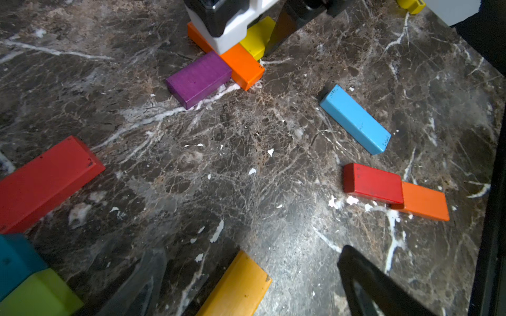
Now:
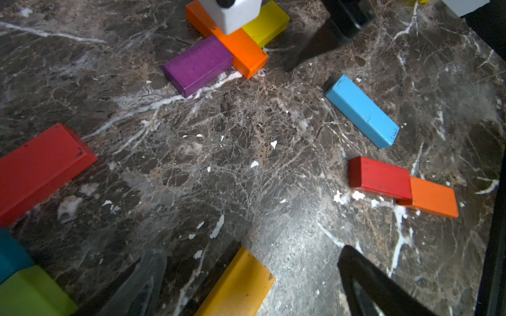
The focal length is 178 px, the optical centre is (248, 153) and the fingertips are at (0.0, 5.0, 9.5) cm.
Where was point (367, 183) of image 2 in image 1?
[360, 188]
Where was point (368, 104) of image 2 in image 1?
[360, 112]
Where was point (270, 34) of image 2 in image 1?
[266, 47]
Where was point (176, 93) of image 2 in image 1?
[178, 105]
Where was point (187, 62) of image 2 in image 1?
[189, 76]
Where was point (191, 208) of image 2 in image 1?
[192, 214]
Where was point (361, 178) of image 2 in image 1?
[354, 184]
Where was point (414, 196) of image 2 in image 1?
[405, 200]
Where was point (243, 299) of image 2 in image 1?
[242, 300]
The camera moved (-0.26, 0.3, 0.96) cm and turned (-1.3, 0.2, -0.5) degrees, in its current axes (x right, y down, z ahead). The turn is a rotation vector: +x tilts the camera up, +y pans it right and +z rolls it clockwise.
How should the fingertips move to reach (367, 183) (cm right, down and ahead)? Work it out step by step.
In image 1: (360, 188)
Lens distortion: small
With the camera's turn undone = (360, 188) rotated by (1.3, -0.2, 0.5) degrees = (358, 185)
Disparity in x = 358 - 367 = -9 px, too small to triangulate
Estimated depth: about 17.0 cm
Right of the camera: about 11.4 cm
Down from the camera: about 2.7 cm
Offset = (right, down, depth) - fingertips = (11.4, 2.7, 17.0) - (0.0, 5.0, 9.5) = (11.4, -2.3, 7.5) cm
Between the fingers? no
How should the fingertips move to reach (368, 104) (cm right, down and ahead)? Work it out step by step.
In image 1: (360, 112)
Lens distortion: small
With the camera's turn undone = (360, 112) rotated by (1.3, -0.2, 0.5) degrees = (360, 109)
Disparity in x = 360 - 368 = -8 px, too small to triangulate
Estimated depth: about 19.8 cm
Right of the camera: about 13.4 cm
Down from the camera: about -5.1 cm
Offset = (right, down, depth) - fingertips = (13.4, -5.1, 19.8) - (0.0, 5.0, 9.5) = (13.4, -10.1, 10.3) cm
Between the fingers? no
